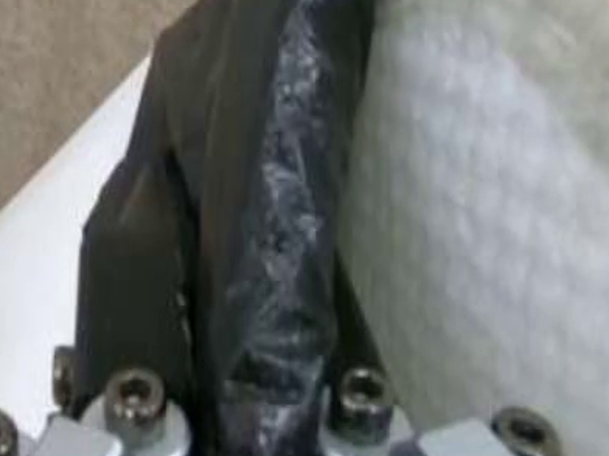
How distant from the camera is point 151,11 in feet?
1.870

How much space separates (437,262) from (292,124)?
0.033 metres

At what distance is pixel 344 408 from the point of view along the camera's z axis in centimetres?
10.1

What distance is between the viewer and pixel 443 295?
0.126 metres

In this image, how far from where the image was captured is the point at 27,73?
517mm

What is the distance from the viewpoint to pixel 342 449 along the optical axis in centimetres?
9.9

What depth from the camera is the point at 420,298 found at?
12.9cm

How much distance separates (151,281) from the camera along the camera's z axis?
109mm

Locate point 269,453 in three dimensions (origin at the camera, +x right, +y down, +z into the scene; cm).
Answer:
(-0.5, 2.0, 9.4)

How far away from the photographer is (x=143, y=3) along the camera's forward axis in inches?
22.38

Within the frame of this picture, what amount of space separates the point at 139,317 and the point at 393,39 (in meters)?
0.053

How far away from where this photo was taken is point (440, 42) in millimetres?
122

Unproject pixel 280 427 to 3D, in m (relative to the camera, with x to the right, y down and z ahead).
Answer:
(-0.003, 0.018, 0.096)

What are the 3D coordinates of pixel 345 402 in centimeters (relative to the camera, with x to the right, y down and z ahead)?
(0.5, 1.7, 10.1)
